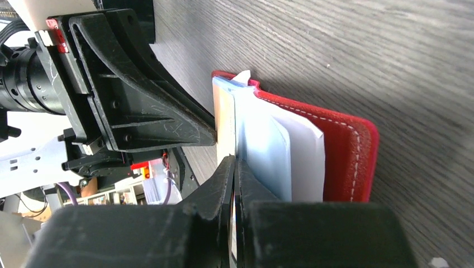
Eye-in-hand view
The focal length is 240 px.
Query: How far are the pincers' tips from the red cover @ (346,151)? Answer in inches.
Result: Distance from the claw tips to the red cover @ (346,151) is estimated at 2.8 inches.
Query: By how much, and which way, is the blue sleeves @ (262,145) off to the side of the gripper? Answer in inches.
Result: To line the gripper up with the blue sleeves @ (262,145), it needs to move 0.6 inches to the right.
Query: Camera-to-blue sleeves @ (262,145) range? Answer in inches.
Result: The blue sleeves @ (262,145) sit 5.0 inches from the camera.
